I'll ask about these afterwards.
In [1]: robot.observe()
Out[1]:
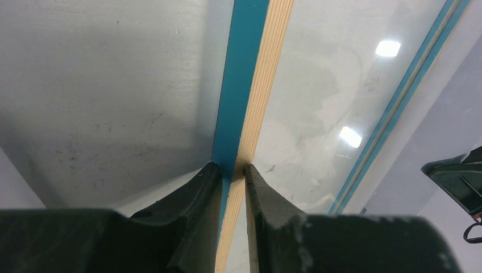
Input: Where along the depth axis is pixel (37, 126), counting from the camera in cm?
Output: 8.2 cm
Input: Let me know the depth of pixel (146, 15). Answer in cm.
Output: 8.6 cm
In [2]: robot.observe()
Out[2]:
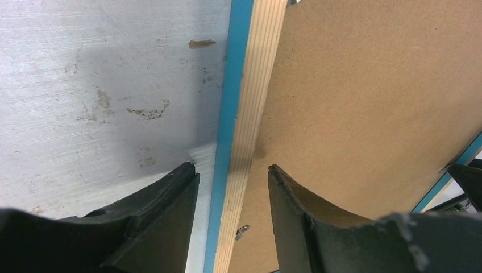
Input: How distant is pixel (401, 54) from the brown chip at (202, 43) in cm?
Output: 13.0 cm
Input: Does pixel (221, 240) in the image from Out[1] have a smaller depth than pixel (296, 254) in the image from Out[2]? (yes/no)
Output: No
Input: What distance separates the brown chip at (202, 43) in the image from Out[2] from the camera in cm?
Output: 11.2 cm
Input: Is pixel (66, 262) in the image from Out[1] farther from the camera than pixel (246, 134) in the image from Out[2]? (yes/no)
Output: No
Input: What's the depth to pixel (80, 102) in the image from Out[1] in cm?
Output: 8.7 cm
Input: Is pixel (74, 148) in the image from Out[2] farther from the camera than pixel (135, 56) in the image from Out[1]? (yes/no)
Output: Yes
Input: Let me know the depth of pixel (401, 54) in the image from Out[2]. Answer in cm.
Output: 15.6 cm
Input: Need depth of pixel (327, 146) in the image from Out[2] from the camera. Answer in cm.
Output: 18.2 cm
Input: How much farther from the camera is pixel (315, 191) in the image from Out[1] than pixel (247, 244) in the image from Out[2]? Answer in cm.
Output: 11.7 cm
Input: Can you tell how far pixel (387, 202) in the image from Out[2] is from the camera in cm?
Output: 30.2 cm
